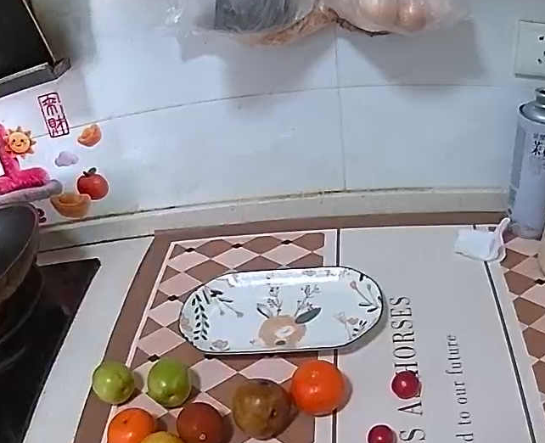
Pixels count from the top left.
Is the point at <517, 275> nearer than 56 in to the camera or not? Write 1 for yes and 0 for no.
1
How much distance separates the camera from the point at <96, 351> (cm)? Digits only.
72
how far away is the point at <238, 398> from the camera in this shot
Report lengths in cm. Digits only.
54
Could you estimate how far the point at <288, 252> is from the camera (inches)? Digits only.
33
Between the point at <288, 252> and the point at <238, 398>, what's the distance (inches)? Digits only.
13
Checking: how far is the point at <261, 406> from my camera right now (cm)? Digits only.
53
